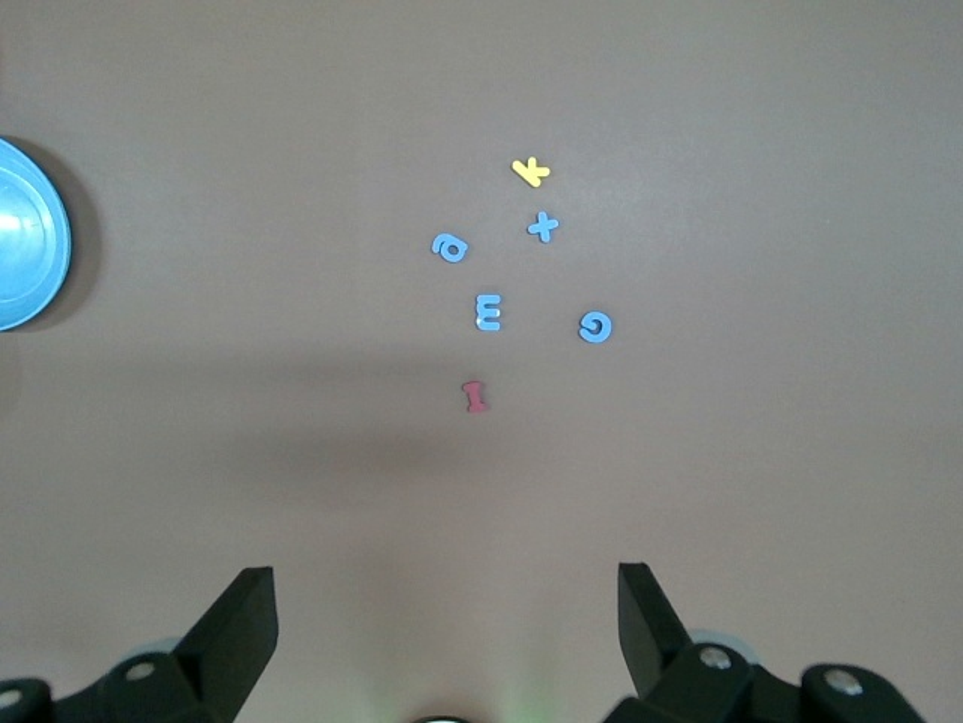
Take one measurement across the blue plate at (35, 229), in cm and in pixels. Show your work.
True size ≈ 14.7 cm
Edges: (35, 164), (35, 315)
Size in the image = 315 - 164 = 151 px
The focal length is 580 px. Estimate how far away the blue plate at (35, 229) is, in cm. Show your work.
Depth = focal length * true size / size in the image = 580 * 14.7 / 151 = 56.5 cm
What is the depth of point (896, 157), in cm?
56.9
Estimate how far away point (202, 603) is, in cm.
66.0
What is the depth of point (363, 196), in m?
0.584
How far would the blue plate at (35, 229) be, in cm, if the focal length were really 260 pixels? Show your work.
Depth = focal length * true size / size in the image = 260 * 14.7 / 151 = 25.3 cm
